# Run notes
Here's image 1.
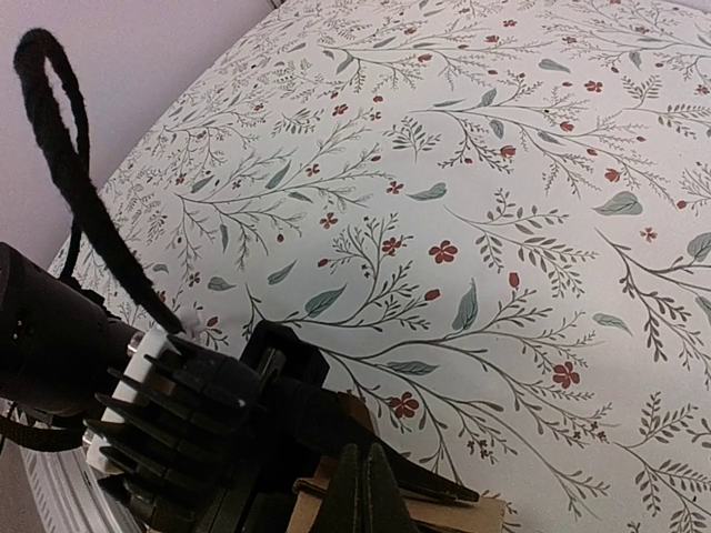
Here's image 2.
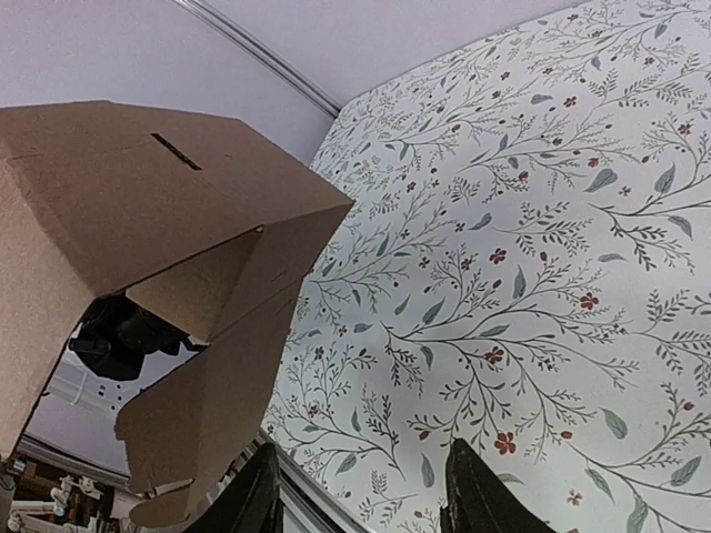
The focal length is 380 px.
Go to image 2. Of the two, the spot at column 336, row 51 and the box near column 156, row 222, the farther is the spot at column 336, row 51.
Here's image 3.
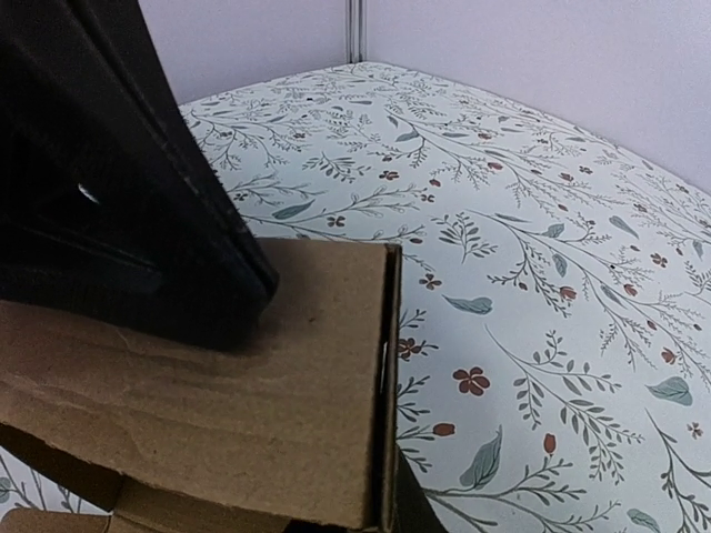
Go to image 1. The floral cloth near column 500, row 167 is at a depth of 24.7 centimetres.
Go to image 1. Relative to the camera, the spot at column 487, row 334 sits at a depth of 19.8 centimetres.
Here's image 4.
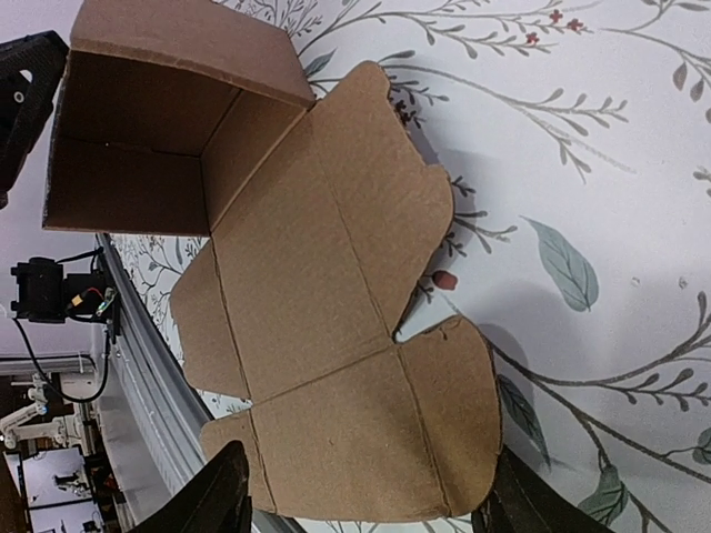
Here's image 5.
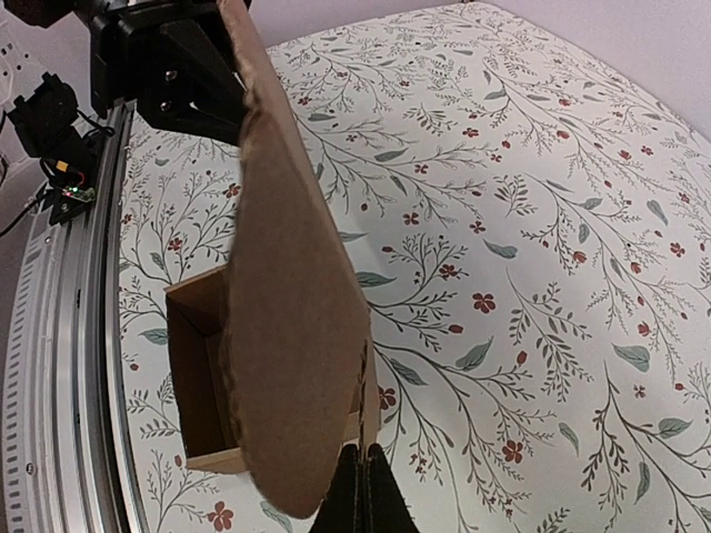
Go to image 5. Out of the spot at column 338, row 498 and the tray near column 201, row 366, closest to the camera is the spot at column 338, row 498.
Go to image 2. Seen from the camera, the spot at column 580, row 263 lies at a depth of 26.8 centimetres.
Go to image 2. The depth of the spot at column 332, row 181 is 70.9 centimetres.
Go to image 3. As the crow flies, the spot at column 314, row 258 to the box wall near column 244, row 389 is 3.3 centimetres.
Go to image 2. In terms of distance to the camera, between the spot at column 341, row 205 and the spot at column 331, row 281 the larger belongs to the spot at column 331, row 281.
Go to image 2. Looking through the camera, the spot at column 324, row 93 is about 89.9 centimetres away.
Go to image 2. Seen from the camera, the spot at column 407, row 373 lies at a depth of 35.2 centimetres.
